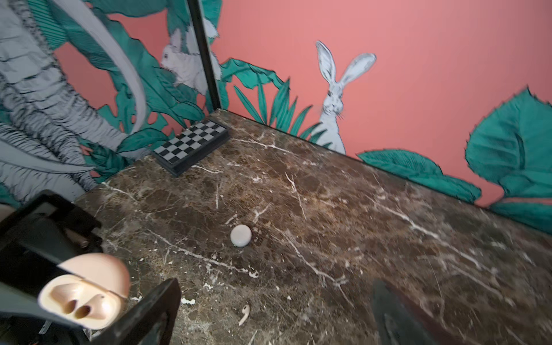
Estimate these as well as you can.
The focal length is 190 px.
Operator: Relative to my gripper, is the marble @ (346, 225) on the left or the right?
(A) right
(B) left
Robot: (A)
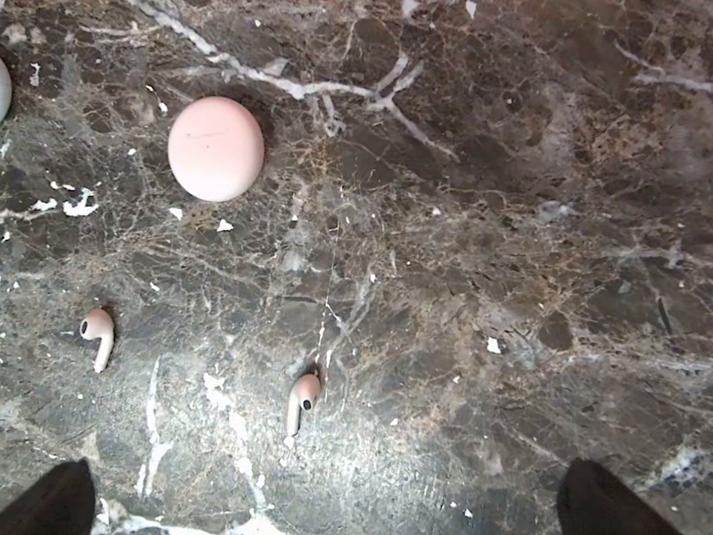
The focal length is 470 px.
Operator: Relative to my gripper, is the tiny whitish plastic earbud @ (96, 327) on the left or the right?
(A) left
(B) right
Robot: (A)
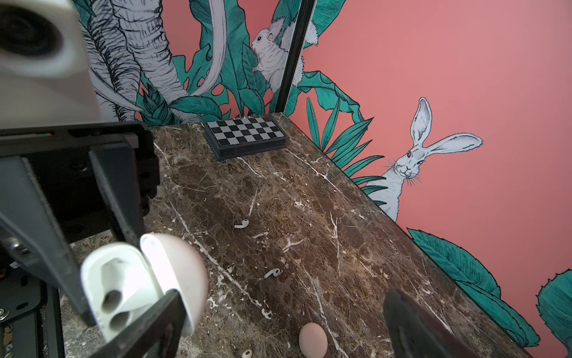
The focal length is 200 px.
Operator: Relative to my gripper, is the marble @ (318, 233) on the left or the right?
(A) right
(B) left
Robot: (A)
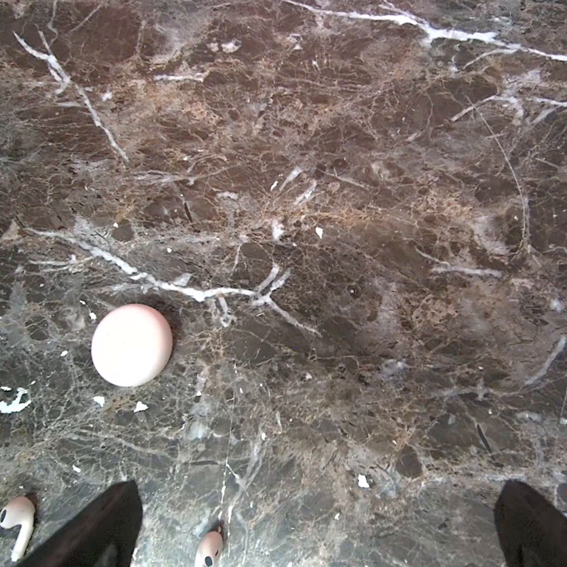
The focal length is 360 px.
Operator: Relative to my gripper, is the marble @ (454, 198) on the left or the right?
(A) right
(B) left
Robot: (A)
